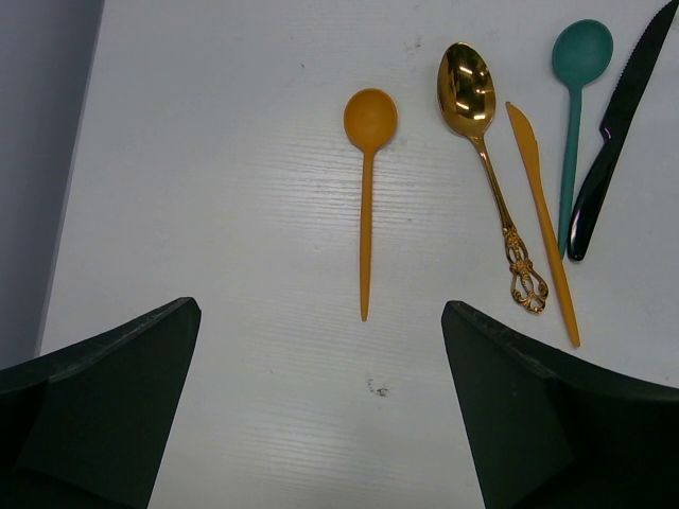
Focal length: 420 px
Operator: Which would survive longer if the image were gradually cropped from the left: the orange knife seen at column 541, row 223 or the orange spoon seen at column 367, row 191?
Robot: the orange knife
Operator: Would it be a mistake to describe the black knife seen at column 616, row 138 as being to the left of the orange spoon seen at column 367, row 191 in this photo?
Robot: yes
Operator: After turning this image a quarter turn counterclockwise, is the gold spoon seen at column 477, row 138 above or below the black knife seen at column 616, row 138?
Robot: below
Operator: Which side of the orange knife seen at column 541, row 223 do I put my fingers on to slide it farther from the gripper, right or left, in the camera view?
Robot: left
Operator: Would a person facing the camera need to reach to their right to get the teal spoon seen at column 575, row 106?
Robot: no
